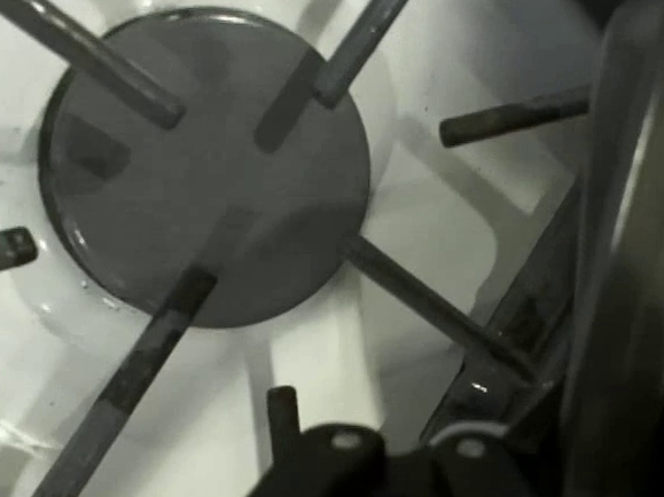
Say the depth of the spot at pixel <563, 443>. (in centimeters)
12.3 centimeters or so.
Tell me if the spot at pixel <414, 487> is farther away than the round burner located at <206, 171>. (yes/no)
No.
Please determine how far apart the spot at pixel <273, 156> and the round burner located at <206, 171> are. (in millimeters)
Around 18 millimeters, point to point.
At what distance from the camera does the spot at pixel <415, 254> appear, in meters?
It's roughly 0.282 meters from the lens.
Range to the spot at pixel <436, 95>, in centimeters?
Estimated at 27.8 centimeters.
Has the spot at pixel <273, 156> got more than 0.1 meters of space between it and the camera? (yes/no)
Yes.
